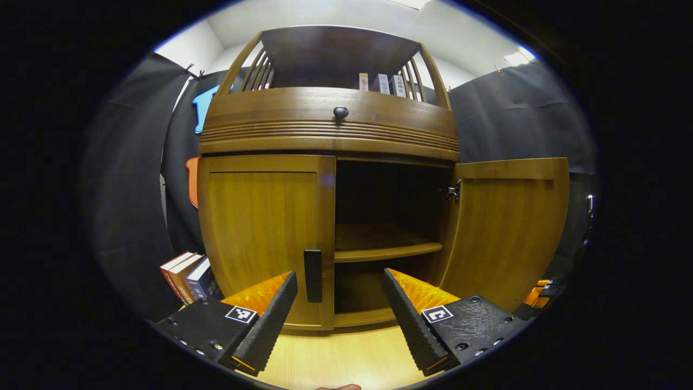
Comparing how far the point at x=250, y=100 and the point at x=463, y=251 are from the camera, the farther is the point at x=463, y=251.
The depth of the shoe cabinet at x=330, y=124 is 277 mm.
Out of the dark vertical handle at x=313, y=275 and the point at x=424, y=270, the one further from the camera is the point at x=424, y=270.
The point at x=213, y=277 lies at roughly 336 mm from the camera.
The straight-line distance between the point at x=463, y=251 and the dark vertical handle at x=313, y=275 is 321 mm.
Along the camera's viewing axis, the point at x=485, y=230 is 250 mm out.
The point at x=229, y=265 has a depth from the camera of 276 mm.
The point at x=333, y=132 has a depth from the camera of 279 mm.
